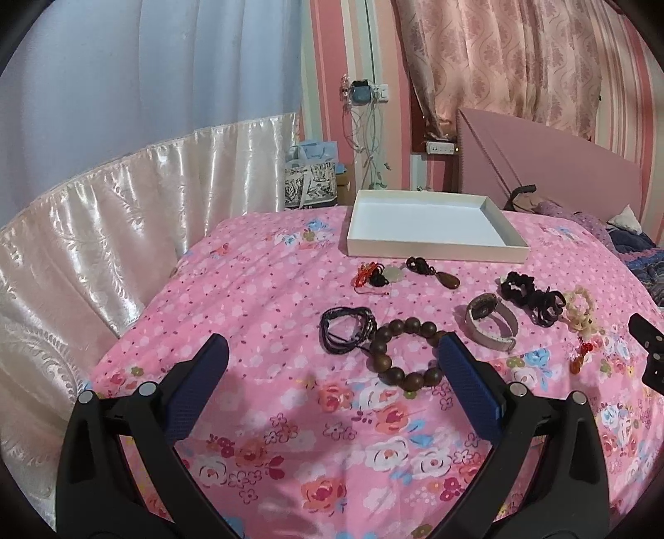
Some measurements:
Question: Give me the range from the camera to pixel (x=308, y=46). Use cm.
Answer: 90.9

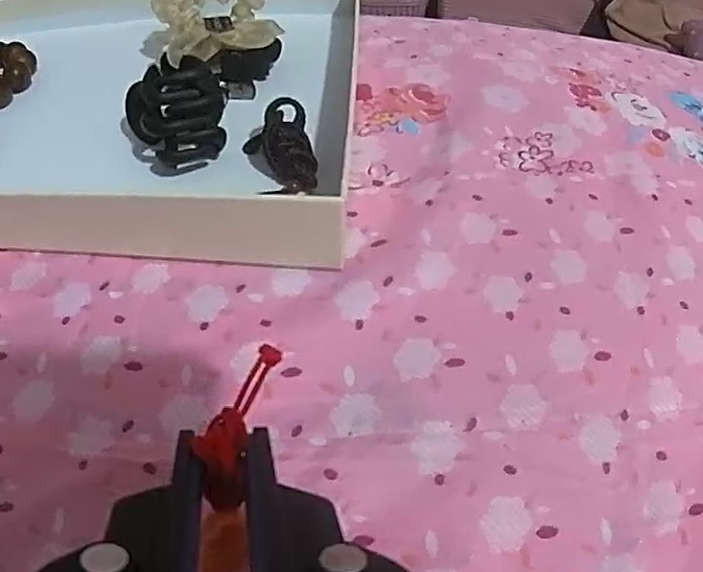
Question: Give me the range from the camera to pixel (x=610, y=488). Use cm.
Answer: 16.0

